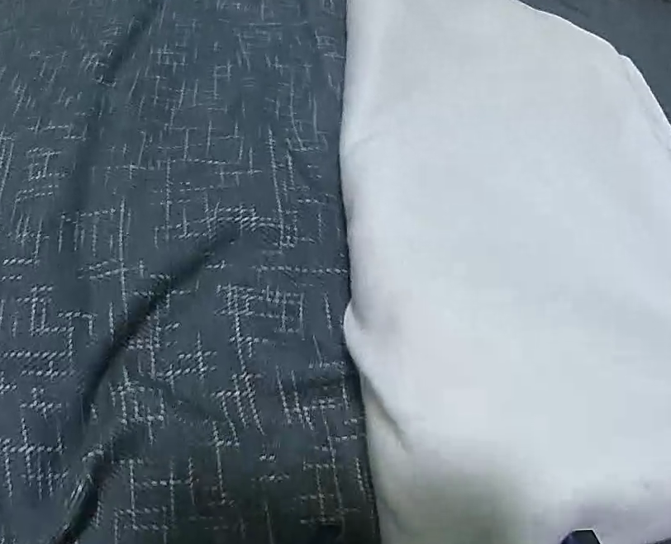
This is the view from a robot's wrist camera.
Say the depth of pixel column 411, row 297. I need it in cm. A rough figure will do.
14 cm
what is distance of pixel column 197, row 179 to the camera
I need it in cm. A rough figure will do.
17 cm
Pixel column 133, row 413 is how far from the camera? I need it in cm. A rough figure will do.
13 cm
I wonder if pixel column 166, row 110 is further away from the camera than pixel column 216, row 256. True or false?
true
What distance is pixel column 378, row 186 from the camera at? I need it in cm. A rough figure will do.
16 cm
